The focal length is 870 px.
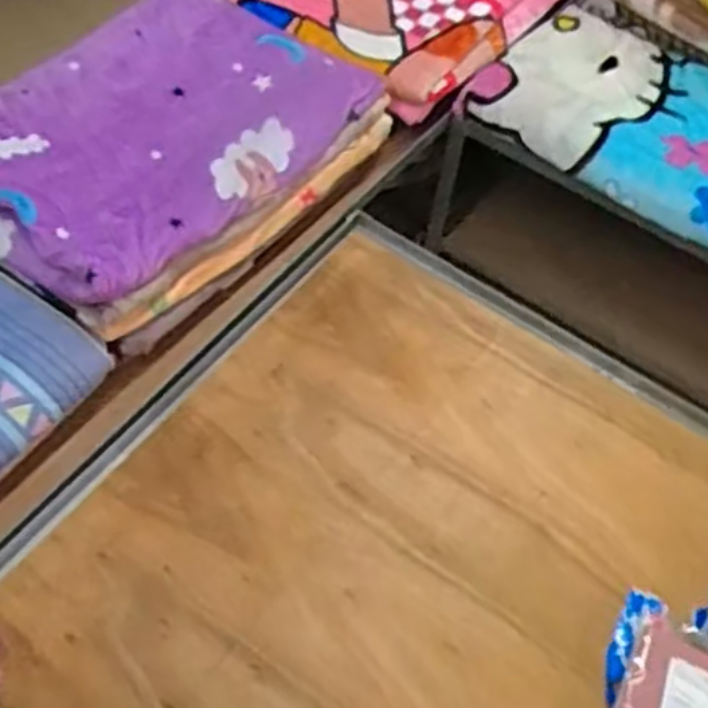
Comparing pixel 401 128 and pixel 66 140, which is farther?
pixel 401 128

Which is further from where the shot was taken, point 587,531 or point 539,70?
point 539,70

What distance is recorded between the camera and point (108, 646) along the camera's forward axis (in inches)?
43.39

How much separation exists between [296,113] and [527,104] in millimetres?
451

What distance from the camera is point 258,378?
1.30 metres

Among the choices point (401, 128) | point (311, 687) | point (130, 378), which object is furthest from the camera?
point (401, 128)

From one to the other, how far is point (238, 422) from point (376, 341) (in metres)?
0.26

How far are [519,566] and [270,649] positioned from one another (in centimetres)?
35.3

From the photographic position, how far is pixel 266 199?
1.31 meters

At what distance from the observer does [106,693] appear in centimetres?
106.6

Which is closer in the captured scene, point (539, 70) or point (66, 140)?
point (66, 140)

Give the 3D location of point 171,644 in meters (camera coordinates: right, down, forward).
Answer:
(-0.230, 0.364, 1.115)

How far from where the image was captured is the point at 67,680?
1.07m

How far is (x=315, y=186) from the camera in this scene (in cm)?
138.5

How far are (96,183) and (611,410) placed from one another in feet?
2.79

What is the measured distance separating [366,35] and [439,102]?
0.633ft

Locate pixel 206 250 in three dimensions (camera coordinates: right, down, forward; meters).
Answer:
(-0.219, -0.153, 1.280)

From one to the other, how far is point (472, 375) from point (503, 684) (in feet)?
1.50

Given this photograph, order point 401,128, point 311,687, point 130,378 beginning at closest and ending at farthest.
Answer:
point 311,687 < point 130,378 < point 401,128

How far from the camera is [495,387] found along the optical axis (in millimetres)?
1371

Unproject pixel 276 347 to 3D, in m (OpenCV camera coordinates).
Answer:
(-0.119, -0.011, 1.336)

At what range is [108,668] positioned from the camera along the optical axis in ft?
3.56

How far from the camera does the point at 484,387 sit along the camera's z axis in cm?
136.7
